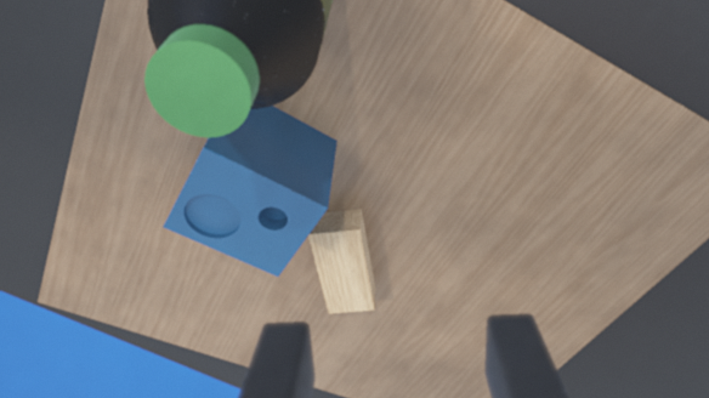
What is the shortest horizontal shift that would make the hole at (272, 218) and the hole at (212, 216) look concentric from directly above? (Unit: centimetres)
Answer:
3
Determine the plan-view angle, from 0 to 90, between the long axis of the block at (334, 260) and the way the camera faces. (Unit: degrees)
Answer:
12
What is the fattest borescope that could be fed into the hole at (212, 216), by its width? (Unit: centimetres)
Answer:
3
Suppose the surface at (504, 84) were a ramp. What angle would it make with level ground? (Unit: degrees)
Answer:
0
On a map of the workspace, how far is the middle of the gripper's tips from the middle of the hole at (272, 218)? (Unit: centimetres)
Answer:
12
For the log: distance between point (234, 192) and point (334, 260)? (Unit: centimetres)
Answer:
11
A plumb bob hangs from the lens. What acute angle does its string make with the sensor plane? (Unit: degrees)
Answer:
54
